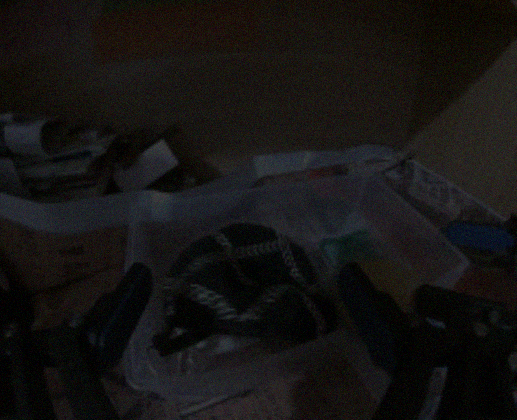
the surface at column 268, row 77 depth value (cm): 31.3
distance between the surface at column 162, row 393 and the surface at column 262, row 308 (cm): 8.6
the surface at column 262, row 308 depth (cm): 13.8
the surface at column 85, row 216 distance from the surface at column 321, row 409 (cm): 23.3
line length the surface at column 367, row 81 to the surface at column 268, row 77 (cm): 17.1
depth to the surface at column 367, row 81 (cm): 35.5
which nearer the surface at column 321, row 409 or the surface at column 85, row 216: surface at column 321, row 409
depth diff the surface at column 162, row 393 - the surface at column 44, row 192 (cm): -5.8
